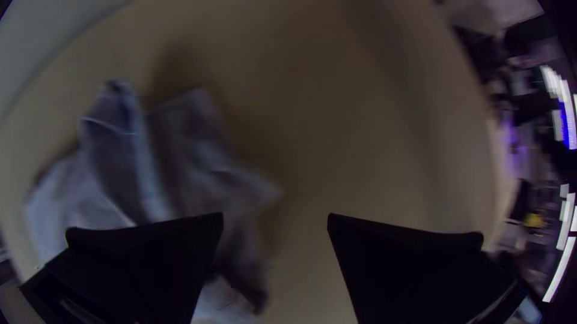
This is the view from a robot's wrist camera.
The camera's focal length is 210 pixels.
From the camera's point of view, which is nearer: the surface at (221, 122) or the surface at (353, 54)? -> The surface at (221, 122)
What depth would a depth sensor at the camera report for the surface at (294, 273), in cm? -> 21.0 cm
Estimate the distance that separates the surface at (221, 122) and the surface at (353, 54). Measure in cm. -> 19.2 cm
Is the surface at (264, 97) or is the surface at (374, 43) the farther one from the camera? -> The surface at (374, 43)
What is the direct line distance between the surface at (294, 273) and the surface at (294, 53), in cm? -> 25.4 cm
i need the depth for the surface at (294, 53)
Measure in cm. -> 22.0 cm
